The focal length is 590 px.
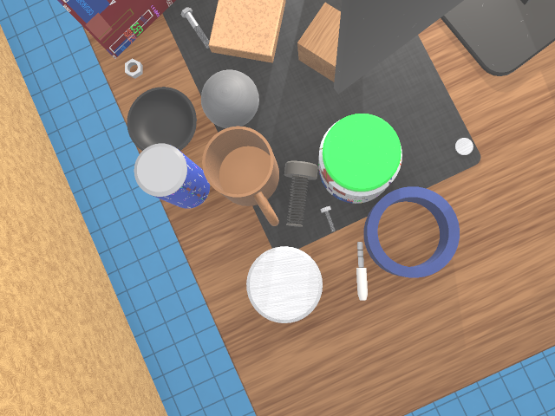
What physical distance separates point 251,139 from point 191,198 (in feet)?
0.308

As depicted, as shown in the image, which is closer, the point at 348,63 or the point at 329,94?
the point at 348,63

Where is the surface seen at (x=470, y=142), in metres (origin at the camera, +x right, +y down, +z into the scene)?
(0.225, -0.076, 0.688)

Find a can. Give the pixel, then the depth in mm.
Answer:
(171, 176), 575 mm

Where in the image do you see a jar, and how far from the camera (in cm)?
[359,158], 59.6 cm

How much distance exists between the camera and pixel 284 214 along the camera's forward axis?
2.285ft

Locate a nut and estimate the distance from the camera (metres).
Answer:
[132,63], 0.723 metres

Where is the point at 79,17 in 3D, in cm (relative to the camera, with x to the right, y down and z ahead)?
(-20.5, -19.7, 61.1)

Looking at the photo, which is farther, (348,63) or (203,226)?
(203,226)

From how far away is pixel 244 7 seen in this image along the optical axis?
699 millimetres

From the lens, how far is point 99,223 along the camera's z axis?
55.50 inches

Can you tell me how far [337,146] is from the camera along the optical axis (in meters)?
0.599

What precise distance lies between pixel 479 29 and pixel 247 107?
0.953 ft

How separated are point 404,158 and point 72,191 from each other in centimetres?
97.2

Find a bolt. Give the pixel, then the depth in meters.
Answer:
(298,188), 0.670 meters

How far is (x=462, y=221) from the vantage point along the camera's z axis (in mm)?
685

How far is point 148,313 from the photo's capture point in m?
1.382

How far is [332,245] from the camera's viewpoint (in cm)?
69.2

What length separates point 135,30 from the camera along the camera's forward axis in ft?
2.340

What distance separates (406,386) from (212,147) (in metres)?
0.346
